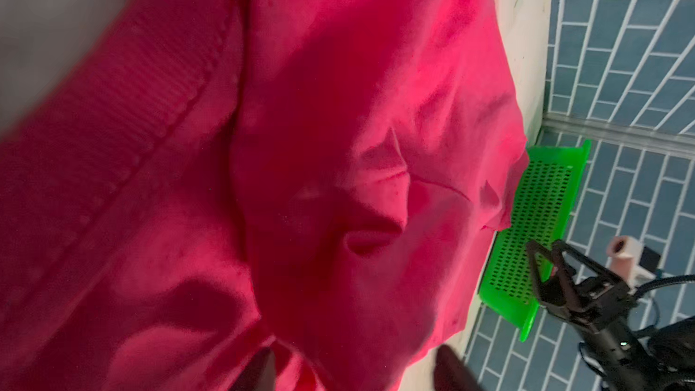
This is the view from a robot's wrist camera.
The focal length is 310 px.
Which direction and how far sideways to align the fingertips with the pink cloth at 137,227? Measure in cm.
left by 4.3
What's the range from the camera to the pink cloth at 137,227? Measure in cm.
6.5
